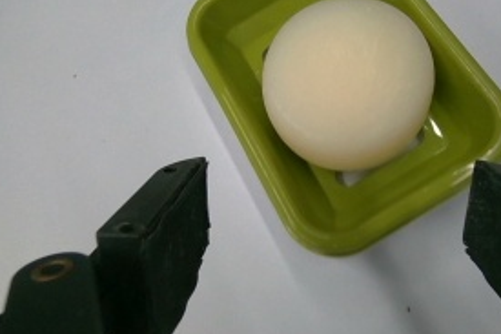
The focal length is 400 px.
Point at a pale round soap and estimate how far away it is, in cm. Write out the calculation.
Location: (348, 79)
Opposite edges: (262, 66), (430, 99)
Size in the image = √((430 − 262)² + (99 − 66)²) = 171 px
Actual size ≈ 6.5 cm
Distance = focal length × actual size ÷ size in the image = 400 × 6.5 ÷ 171 = 15.2 cm
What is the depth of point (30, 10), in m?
0.243
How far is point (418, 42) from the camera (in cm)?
14.6
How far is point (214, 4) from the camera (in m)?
0.177
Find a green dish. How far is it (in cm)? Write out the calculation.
Location: (481, 121)
Opposite edges: (243, 146), (444, 24)
Size in the image = √((444 − 243)² + (146 − 24)²) = 235 px
Actual size ≈ 9.1 cm
Distance = focal length × actual size ÷ size in the image = 400 × 9.1 ÷ 235 = 15.5 cm
